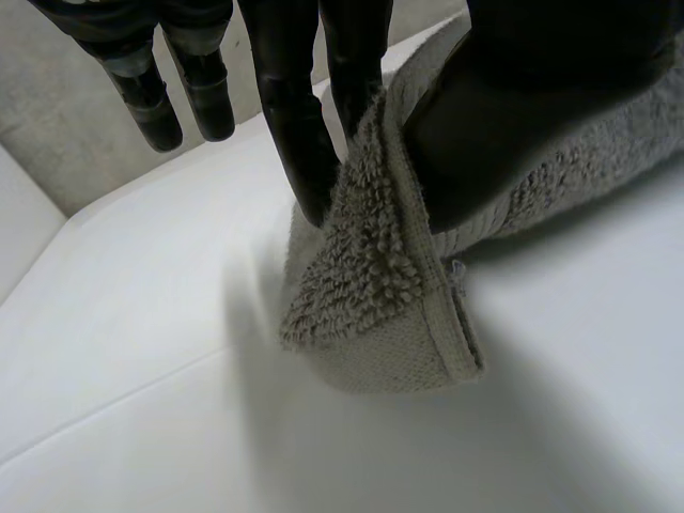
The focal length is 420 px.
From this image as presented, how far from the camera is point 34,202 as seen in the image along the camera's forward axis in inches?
23.20

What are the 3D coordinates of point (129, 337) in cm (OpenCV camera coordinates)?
(-14.0, 5.1, 27.3)

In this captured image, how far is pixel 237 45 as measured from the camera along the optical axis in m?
0.615

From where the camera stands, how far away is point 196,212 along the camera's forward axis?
40.1 centimetres

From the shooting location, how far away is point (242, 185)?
1.325 feet

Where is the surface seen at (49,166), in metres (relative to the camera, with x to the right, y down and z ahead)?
(-0.439, -0.141, 0.622)

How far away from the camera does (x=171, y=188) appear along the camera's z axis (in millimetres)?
512

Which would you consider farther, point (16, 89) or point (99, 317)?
point (16, 89)

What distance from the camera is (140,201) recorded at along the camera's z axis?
0.523 meters

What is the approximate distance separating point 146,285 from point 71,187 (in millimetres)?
440

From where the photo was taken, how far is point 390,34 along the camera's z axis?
0.667 m

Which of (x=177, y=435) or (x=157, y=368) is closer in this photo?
(x=177, y=435)

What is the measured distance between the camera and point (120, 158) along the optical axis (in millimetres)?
643

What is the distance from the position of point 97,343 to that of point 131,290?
5.4 centimetres

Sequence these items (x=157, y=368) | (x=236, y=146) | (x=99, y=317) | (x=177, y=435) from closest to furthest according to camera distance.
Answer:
(x=177, y=435) → (x=157, y=368) → (x=99, y=317) → (x=236, y=146)

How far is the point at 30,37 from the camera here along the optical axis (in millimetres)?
548

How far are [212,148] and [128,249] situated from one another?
25.1cm

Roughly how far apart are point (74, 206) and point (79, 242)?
7.92 inches

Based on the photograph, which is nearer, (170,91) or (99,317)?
(99,317)

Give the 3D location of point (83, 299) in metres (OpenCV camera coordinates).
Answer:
(-0.219, 0.034, 0.351)

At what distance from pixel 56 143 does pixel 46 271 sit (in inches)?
10.00

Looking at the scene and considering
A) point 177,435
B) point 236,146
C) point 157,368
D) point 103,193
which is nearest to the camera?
point 177,435

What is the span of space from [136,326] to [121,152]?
46.2 cm
